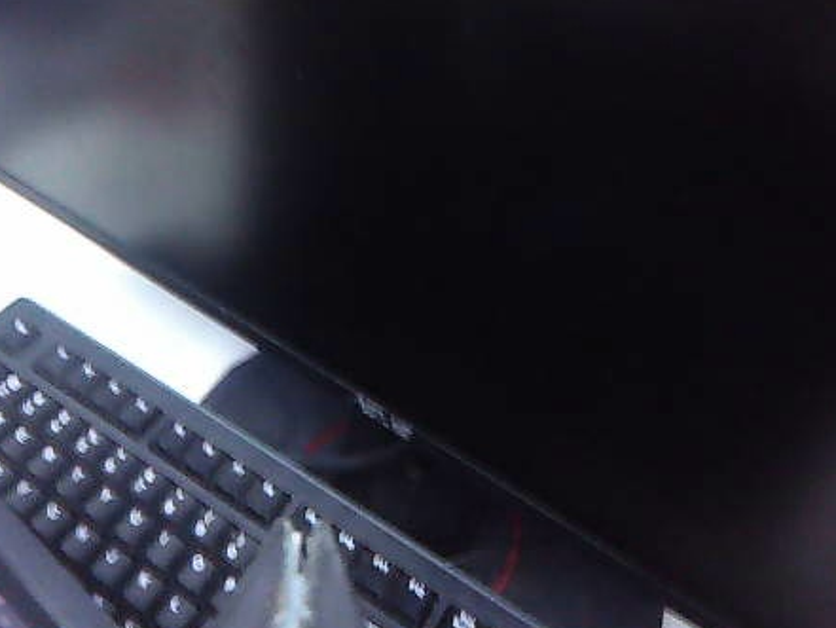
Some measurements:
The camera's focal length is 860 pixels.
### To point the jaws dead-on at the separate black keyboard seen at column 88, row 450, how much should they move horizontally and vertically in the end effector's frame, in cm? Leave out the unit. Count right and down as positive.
-14.0, 24.8

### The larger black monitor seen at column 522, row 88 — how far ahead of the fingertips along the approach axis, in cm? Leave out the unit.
14.9

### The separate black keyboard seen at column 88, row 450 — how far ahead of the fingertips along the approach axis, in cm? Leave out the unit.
23.4

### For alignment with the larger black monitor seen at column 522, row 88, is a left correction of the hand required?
No

